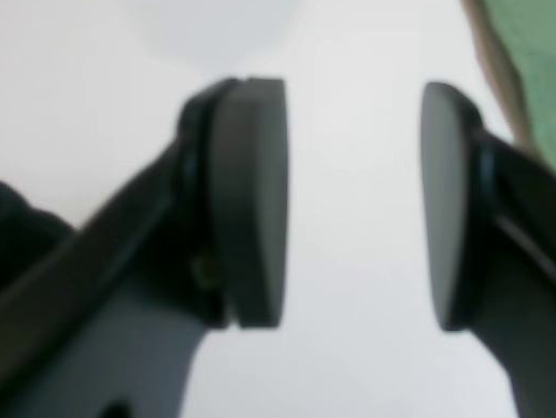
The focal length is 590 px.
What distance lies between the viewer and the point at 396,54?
22.0cm

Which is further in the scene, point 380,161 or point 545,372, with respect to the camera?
point 380,161

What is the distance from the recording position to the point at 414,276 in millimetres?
187

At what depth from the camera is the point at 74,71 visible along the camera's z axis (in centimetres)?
21.0

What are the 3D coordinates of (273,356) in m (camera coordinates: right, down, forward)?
(0.000, 0.042, 0.176)

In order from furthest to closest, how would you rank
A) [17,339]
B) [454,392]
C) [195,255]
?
[454,392] > [195,255] > [17,339]

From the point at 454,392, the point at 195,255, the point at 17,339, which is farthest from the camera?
the point at 454,392

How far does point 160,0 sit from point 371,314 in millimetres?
139

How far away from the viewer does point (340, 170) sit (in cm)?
20.0

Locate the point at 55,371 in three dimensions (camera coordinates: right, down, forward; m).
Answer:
(-0.022, 0.016, 0.063)

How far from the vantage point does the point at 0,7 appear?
219mm

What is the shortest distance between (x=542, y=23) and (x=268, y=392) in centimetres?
17.6

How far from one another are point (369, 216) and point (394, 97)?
0.05 m

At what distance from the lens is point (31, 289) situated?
2.85 inches

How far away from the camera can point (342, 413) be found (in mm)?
171

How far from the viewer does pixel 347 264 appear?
18.7 centimetres

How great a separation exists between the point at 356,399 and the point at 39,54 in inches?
6.13

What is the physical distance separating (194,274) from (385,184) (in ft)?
0.38

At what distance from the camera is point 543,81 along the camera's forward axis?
213 mm

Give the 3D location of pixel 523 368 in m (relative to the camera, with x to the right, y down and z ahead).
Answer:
(0.034, 0.022, 0.080)

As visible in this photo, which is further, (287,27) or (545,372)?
(287,27)

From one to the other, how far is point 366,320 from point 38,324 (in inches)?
5.03

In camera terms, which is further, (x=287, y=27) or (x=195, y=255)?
(x=287, y=27)
